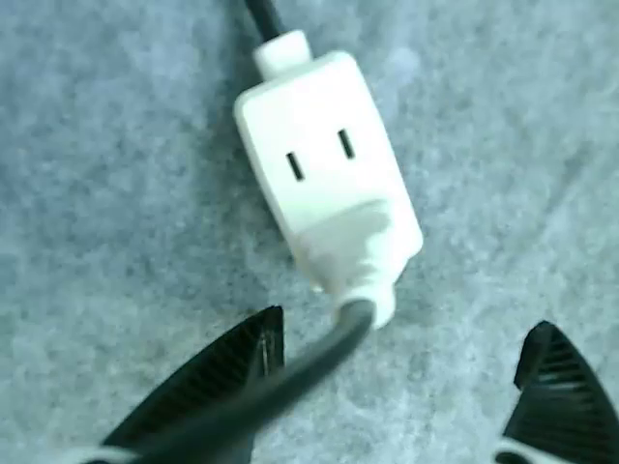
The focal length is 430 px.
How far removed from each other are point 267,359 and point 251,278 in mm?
25

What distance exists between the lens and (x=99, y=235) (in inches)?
4.42

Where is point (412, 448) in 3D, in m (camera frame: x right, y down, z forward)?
(0.031, 0.074, 0.151)

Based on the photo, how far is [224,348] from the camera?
0.336 ft

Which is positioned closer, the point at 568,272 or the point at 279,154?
the point at 279,154

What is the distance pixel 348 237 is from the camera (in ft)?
0.34

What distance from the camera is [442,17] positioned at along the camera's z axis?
0.365 ft

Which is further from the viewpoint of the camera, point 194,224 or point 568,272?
point 568,272

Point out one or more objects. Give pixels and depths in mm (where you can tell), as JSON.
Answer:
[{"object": "plug cord", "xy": [299, 377]}, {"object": "white plug", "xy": [367, 261]}, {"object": "outlet socket", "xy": [320, 184], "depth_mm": 106}]

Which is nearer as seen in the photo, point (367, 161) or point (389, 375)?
point (367, 161)

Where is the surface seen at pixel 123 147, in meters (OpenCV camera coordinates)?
(-0.049, -0.021, 0.107)

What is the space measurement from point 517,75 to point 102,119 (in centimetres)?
10.8

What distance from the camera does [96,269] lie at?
4.52 inches

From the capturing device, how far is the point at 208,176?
4.44 inches

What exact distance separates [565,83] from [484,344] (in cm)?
8.3

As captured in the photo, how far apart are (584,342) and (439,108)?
9.9cm

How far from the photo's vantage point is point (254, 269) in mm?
122

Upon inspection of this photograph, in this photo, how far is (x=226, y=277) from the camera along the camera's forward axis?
4.79 inches
